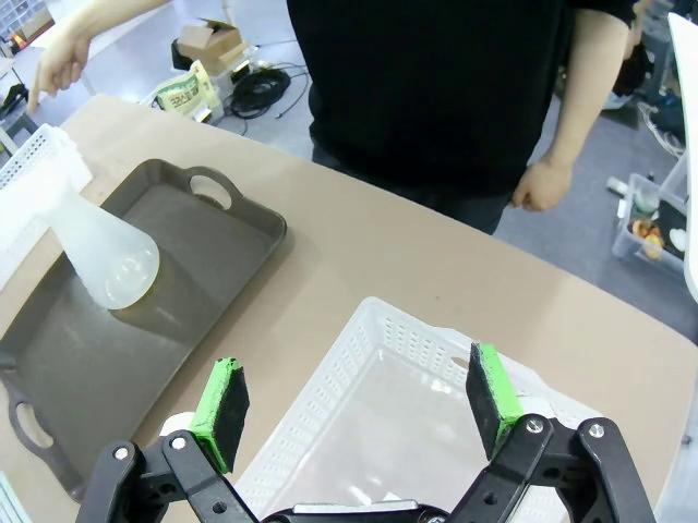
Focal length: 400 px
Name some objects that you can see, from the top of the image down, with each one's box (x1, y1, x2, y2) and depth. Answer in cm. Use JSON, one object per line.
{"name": "cardboard box", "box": [177, 19, 246, 74], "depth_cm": 176.0}
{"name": "black cable coil", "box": [229, 69, 291, 120], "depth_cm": 197.8}
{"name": "white plastic basket", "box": [0, 124, 93, 290], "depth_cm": 46.7}
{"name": "brown serving tray", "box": [0, 160, 287, 499], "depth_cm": 38.0}
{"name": "translucent white plastic bottle", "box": [15, 163, 160, 309], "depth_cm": 37.0}
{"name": "clear plastic storage bin", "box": [612, 174, 687, 273], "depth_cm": 123.1}
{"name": "white plastic basket", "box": [236, 297, 600, 523], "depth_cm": 33.4}

